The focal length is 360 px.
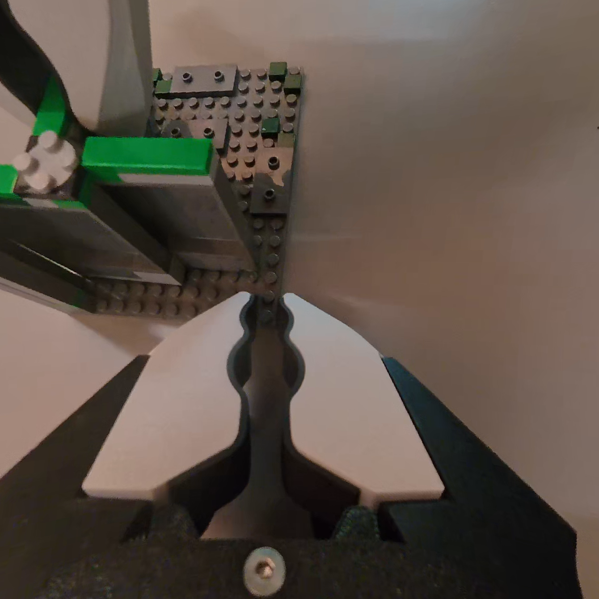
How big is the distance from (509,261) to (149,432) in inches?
5.60

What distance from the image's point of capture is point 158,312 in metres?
0.149

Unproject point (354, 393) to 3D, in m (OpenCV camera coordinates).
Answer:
(0.012, 0.022, 0.084)

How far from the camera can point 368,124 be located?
17.3cm

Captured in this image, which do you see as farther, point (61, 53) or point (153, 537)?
point (61, 53)

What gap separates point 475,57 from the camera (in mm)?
179

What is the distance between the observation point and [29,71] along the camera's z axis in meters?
0.091

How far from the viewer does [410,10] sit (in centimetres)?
19.2

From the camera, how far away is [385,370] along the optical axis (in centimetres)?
9.2

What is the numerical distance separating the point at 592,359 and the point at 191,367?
138 millimetres

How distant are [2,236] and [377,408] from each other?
0.125m

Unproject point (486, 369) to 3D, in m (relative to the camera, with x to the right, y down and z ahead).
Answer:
(0.067, 0.027, 0.136)

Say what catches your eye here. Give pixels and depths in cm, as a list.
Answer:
- dark grey baseplate (250, 112): 17.7 cm

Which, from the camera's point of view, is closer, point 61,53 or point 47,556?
point 47,556

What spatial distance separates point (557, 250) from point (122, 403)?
0.526ft

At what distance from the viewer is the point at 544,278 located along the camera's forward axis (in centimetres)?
14.5

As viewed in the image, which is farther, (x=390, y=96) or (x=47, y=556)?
(x=390, y=96)

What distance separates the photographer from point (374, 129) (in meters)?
0.172
